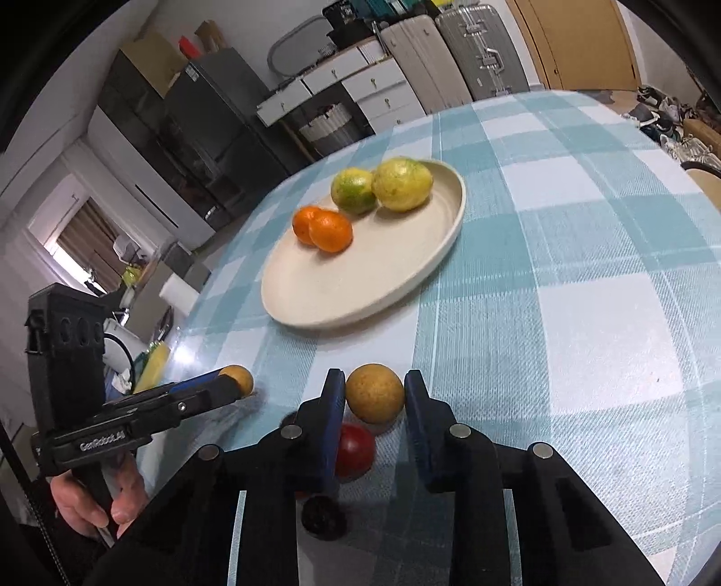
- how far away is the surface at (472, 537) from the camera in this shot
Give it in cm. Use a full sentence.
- The camera sees the surface at (472, 537) at a depth of 4.1 cm.
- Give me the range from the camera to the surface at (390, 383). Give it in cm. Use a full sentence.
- The range from the camera to the surface at (390, 383) is 12.0 cm.
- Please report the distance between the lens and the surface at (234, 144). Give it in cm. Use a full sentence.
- The z-distance from the camera to the surface at (234, 144) is 152.3 cm.
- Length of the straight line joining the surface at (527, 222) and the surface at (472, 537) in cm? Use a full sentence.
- The estimated distance from the surface at (472, 537) to the surface at (527, 222) is 19.5 cm.
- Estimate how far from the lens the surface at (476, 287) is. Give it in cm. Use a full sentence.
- From the viewpoint of this photo, the surface at (476, 287) is 16.6 cm away.
